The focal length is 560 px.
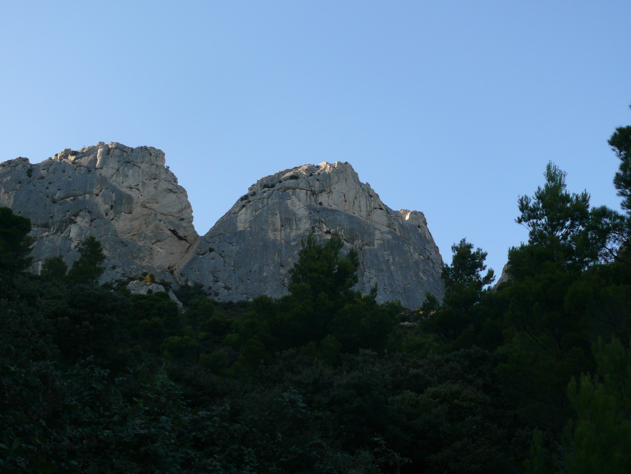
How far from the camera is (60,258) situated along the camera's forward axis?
45.5 metres

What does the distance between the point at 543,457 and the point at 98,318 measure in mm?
11927

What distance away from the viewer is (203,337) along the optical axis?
36.3m

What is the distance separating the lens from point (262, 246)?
234 feet

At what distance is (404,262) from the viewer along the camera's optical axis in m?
74.3

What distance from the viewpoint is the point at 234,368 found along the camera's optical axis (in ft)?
75.4

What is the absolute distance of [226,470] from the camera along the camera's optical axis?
727 cm

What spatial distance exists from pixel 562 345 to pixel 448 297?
11.0m

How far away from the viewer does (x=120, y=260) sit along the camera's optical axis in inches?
2593

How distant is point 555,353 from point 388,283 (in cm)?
5557

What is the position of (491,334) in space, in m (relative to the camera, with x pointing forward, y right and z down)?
(23.12, 7.23, 4.01)

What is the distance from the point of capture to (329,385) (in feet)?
52.6

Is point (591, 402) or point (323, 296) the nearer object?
point (591, 402)

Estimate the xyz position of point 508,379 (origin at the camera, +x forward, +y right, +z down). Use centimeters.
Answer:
(1600, 550, 405)

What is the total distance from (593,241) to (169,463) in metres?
11.9

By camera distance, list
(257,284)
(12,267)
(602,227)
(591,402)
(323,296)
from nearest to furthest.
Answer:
(591,402) → (602,227) → (12,267) → (323,296) → (257,284)

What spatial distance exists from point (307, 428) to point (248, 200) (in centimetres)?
6910

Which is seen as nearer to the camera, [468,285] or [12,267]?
[12,267]

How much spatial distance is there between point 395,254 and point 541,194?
178ft

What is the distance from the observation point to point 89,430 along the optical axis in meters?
6.25

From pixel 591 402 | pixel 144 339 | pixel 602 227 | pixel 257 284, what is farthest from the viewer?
pixel 257 284

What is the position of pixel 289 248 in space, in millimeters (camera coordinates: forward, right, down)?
(70922, -3289, 1475)
